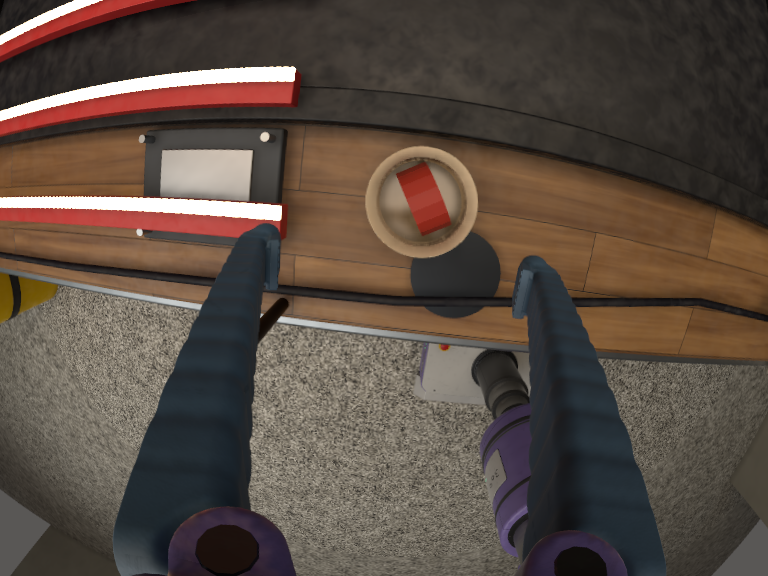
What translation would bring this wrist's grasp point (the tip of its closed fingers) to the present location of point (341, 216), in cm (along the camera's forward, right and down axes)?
(36.2, -8.8, -11.0)

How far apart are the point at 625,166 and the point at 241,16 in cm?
74.6

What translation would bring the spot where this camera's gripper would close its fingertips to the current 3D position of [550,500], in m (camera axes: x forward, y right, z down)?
(-0.232, 0.026, 0.066)

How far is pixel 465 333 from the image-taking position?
71.8 cm

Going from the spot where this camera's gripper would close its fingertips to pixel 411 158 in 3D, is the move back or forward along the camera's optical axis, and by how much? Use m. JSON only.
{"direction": "forward", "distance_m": 0.275}

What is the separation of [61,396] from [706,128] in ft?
11.792

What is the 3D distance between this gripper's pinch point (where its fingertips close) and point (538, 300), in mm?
124

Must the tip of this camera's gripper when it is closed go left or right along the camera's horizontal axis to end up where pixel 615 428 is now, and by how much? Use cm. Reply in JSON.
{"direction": "right", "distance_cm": 5.0}

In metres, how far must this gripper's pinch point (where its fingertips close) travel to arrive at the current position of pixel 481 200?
0.402

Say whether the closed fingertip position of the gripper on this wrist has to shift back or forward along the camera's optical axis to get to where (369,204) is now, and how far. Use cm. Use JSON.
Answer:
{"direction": "forward", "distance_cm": 26.1}

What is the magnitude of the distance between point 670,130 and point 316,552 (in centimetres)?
299.6

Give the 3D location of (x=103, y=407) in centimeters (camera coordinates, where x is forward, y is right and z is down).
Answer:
(198.0, -190.4, 81.1)

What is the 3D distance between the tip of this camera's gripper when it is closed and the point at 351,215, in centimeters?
38.4

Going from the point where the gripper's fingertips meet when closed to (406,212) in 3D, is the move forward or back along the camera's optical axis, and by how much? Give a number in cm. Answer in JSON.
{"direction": "forward", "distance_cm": 34.7}

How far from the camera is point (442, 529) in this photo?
2099 millimetres

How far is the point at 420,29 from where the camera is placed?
53.8 centimetres

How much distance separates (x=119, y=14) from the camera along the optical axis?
0.481 meters

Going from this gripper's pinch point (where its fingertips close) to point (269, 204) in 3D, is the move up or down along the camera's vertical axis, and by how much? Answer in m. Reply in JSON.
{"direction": "up", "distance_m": 0.115}

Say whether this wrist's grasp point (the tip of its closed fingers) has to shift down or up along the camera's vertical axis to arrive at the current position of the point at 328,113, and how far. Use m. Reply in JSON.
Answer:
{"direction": "up", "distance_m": 0.261}

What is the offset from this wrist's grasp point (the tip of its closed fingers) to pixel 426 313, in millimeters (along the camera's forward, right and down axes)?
(408, 68, 66)
